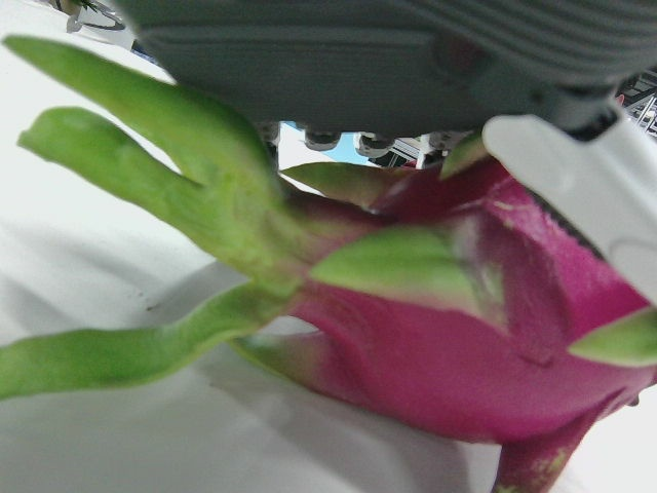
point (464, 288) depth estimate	0.12 meters
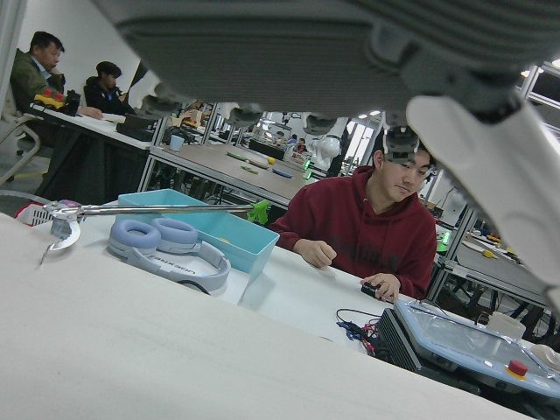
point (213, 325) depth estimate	0.41 meters
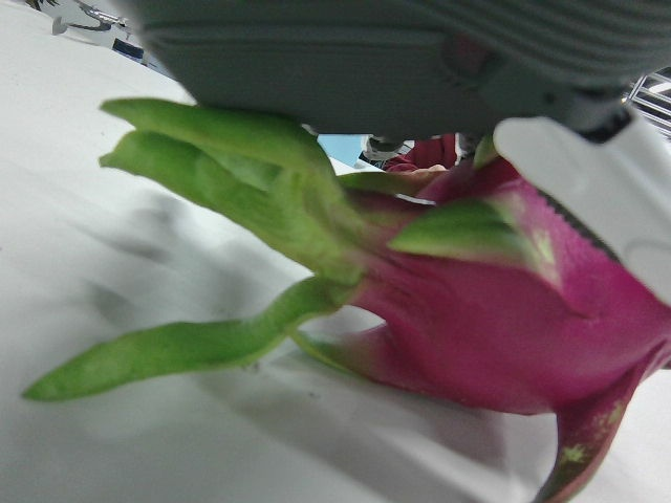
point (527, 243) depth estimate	0.13 meters
